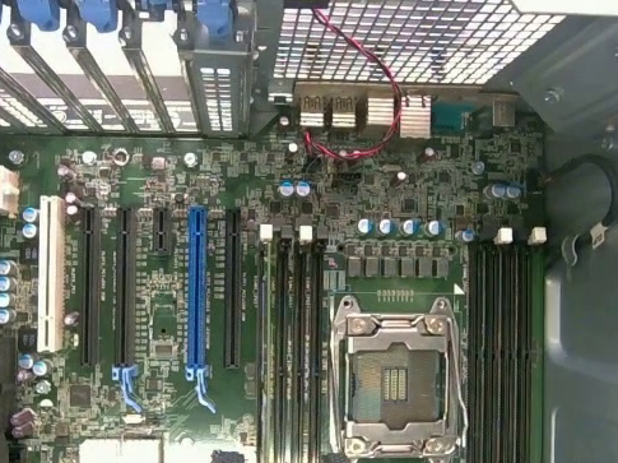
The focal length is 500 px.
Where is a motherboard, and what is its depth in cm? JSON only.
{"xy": [268, 301], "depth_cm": 29.4}
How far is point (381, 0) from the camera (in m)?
0.19
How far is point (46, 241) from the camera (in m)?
0.28
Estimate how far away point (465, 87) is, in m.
0.27
